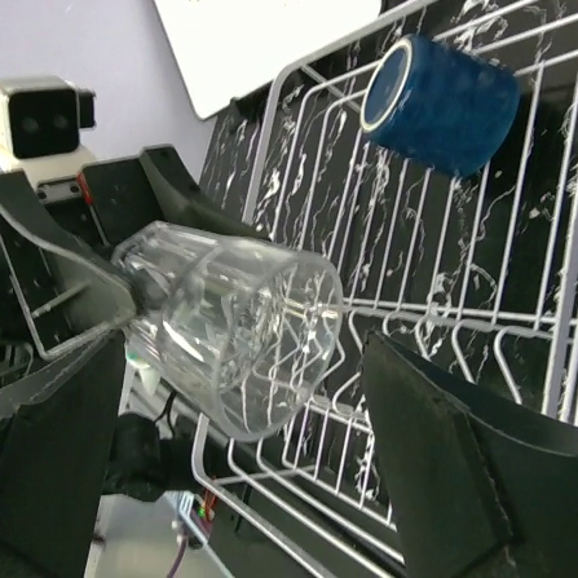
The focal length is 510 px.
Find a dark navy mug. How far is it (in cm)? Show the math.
Location: (437, 106)
Endpoints: (372, 79), (506, 133)
Size in the image = sqrt((506 - 372)^2 + (133 - 79)^2) = 144 px
True size: about 10.9 cm
Distance = focal length * true size / size in the image = 510 * 10.9 / 144 = 38.6 cm
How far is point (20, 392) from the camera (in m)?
0.095
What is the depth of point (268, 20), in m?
0.650
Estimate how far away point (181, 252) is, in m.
0.215
